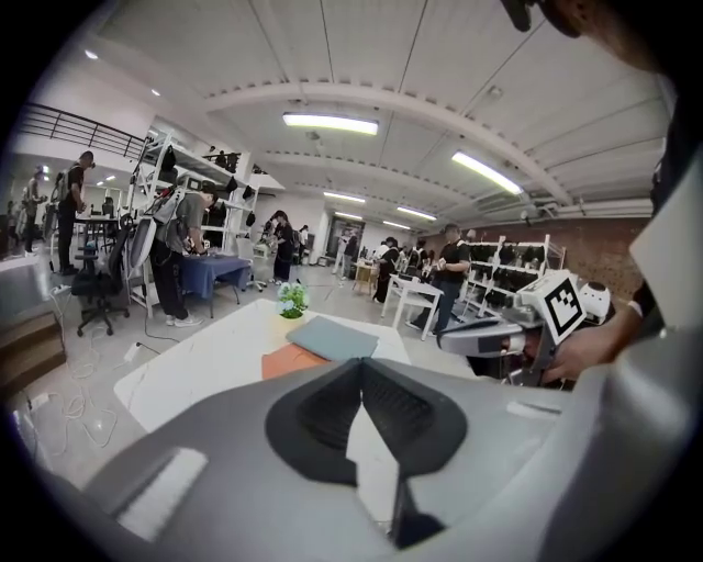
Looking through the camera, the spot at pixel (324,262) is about 582 centimetres away.
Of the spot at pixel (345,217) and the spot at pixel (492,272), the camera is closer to the spot at pixel (492,272).
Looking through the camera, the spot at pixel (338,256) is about 545 centimetres away.
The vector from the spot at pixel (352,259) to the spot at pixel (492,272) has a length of 393 centimetres.
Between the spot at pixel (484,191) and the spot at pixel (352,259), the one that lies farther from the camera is the spot at pixel (352,259).
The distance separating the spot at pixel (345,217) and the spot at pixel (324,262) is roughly 173 centimetres.
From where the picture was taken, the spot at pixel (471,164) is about 161 centimetres away.
